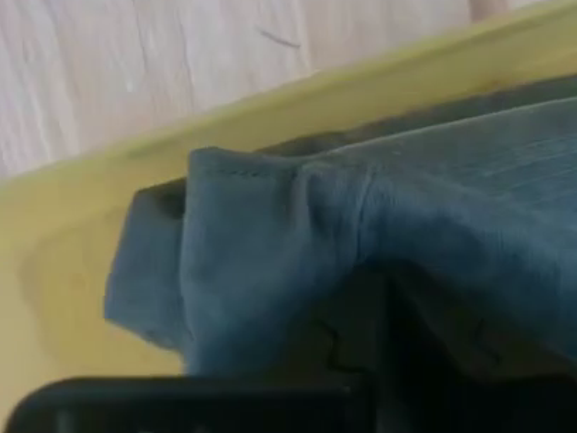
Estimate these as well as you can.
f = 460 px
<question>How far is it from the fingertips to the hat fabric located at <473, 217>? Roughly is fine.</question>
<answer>Estimated at 3cm.</answer>
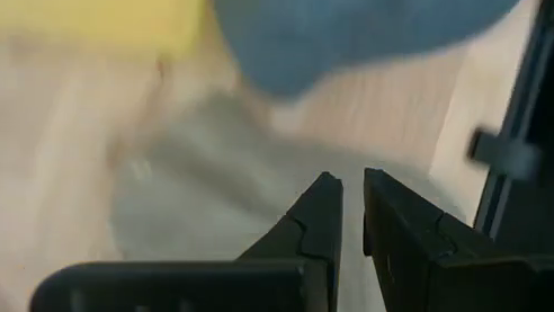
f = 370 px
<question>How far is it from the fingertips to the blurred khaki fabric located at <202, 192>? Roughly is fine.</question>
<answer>Estimated at 15cm.</answer>
